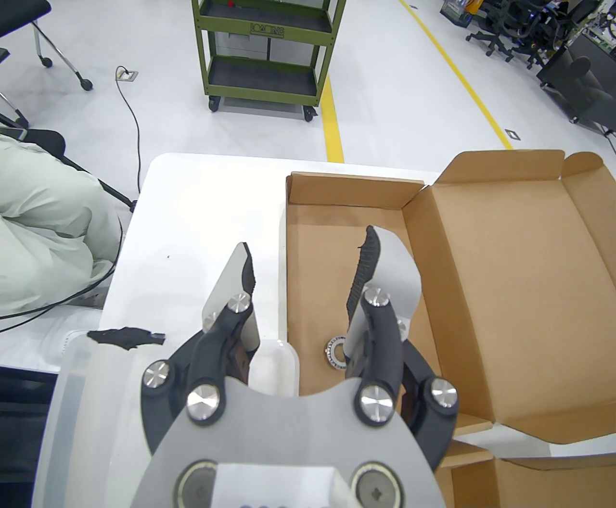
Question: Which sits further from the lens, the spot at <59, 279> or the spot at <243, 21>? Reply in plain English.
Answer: The spot at <243, 21>.

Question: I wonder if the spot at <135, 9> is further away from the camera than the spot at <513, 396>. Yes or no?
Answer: Yes

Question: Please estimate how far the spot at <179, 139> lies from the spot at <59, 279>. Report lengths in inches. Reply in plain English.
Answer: Around 37.8 inches, point to point.

